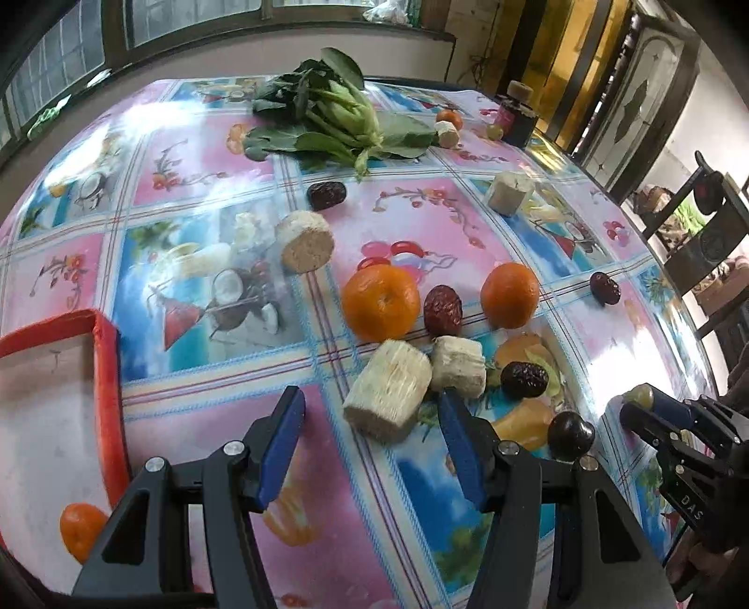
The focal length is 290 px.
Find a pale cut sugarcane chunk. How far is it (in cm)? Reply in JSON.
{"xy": [383, 400], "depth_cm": 10.0}
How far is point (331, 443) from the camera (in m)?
0.113
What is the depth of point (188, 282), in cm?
14.2
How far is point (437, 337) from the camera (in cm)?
13.5
